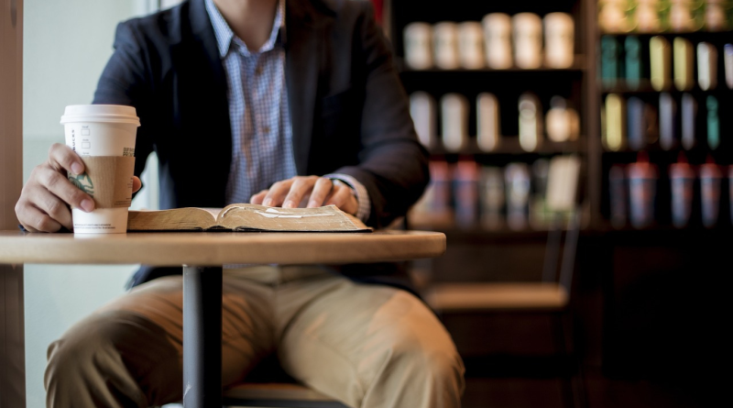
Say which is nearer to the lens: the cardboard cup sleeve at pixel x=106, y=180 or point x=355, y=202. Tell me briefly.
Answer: That's the cardboard cup sleeve at pixel x=106, y=180.
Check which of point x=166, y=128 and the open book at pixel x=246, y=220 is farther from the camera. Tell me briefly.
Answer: It's point x=166, y=128.
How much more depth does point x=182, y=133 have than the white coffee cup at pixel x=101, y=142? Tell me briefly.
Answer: Close to 529 mm.
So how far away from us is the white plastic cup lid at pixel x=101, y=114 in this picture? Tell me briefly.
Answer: It's roughly 1137 mm from the lens.
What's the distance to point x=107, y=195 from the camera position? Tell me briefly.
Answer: About 1144 mm.
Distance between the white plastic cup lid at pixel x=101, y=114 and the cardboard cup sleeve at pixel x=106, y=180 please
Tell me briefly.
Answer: It's about 78 mm.
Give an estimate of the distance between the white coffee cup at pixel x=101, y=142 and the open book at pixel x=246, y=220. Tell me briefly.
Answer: Straight line: 197 mm.
